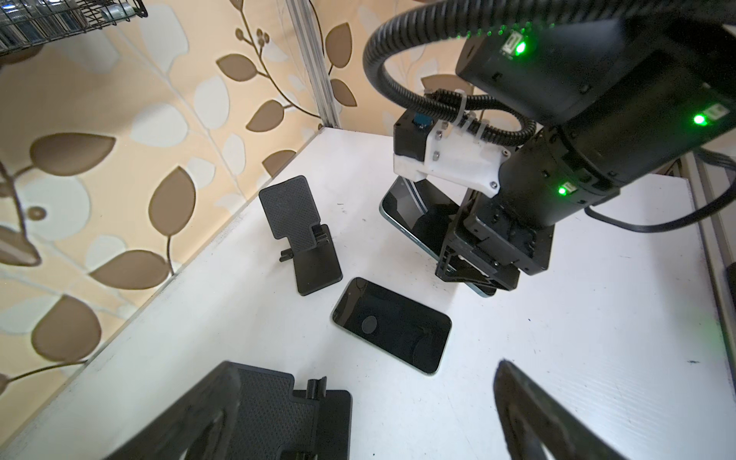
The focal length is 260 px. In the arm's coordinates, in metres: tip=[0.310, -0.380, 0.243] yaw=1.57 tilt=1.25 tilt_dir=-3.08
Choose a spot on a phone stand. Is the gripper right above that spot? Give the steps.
Phone stand: pixel (287, 200)
Spot straight below the gripper: (407, 453)
Gap right in the picture ≈ -0.128 m
Gap up in the picture ≈ 0.247 m
Picture right, in the arm's axes = (cos(yaw), sin(yaw)) = (cos(1.57), sin(1.57)) = (0.001, 1.000)
Picture up, in the arm's axes = (-sin(yaw), cos(yaw)) = (-1.000, 0.001)
Move = gap right × picture right + gap up × picture up = -0.128 × (0.001, 1.000) + 0.247 × (-1.000, 0.001) = (-0.247, -0.128) m
New position = tip + move = (0.310, -0.380) + (-0.247, -0.128) = (0.063, -0.508) m
Distance to move = √((-0.247)² + (-0.128)²) = 0.278 m
Lined up (within 0.02 m)? 0.278 ≥ 0.02, so no
